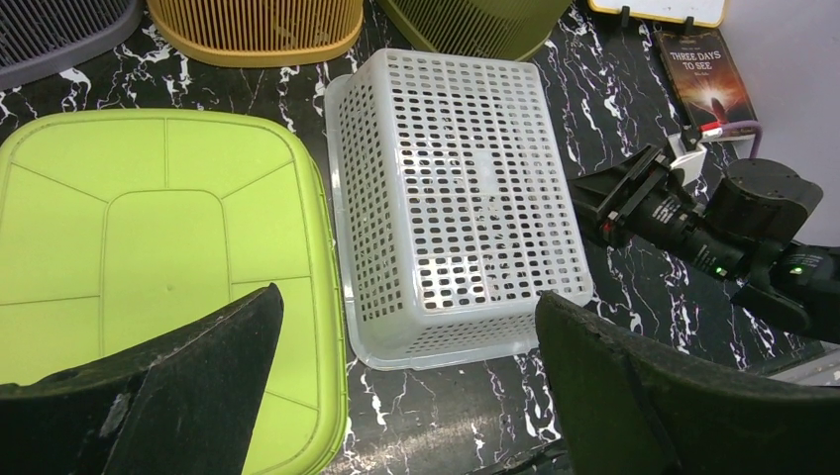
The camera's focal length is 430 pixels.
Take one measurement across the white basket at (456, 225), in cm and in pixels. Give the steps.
Real size: about 32.8 cm
Edge pixels: (437, 54), (477, 360)
Size in the image = sqrt((477 - 437)^2 + (360 - 54)^2) = 309 px
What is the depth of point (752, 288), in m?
0.39
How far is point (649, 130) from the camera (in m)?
0.66
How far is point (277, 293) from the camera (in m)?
0.15
